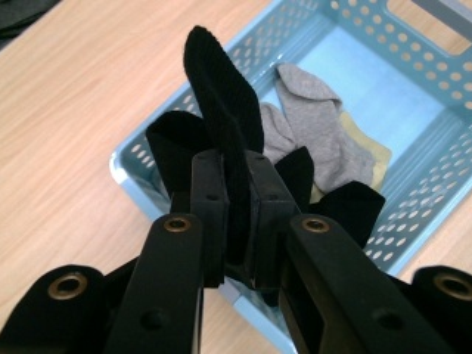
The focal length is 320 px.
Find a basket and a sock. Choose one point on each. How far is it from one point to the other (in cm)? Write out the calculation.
Basket: at (431, 101), depth ≈ 32.8 cm
Sock: at (311, 103), depth ≈ 32.3 cm
Difference in the image plane ≈ 12.6 cm
Depth difference = 32.8 − 32.3 = 0.5 cm
Straight-line distance = √(difference in the image plane² + depth difference²) = √(12.6² + 0.5²) = 12.6 cm
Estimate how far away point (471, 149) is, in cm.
26.8
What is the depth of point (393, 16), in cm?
29.9
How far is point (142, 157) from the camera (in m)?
0.288
